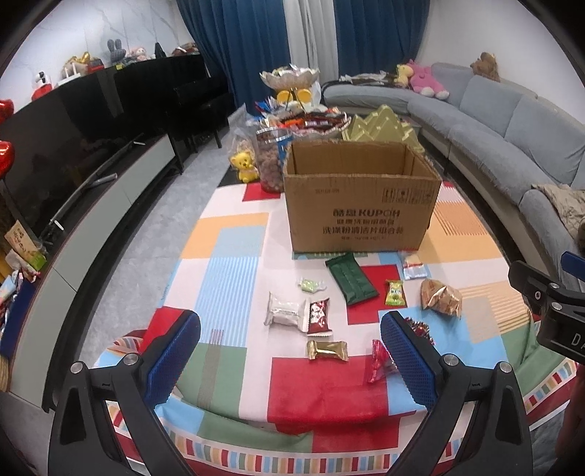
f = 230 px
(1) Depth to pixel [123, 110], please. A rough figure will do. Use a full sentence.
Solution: The image puts pixel [123, 110] at a depth of 118 cm.
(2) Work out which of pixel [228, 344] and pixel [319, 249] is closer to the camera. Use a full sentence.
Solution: In the comparison between pixel [228, 344] and pixel [319, 249], the closer to the camera is pixel [228, 344].
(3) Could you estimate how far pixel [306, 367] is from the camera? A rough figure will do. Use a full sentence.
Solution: Pixel [306, 367] sits 27 cm from the camera.
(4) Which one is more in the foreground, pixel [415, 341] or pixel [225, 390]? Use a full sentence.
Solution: Of pixel [415, 341] and pixel [225, 390], nearest the camera position is pixel [415, 341].
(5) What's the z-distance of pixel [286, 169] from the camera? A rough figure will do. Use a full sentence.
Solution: The camera depth at pixel [286, 169] is 31 cm.
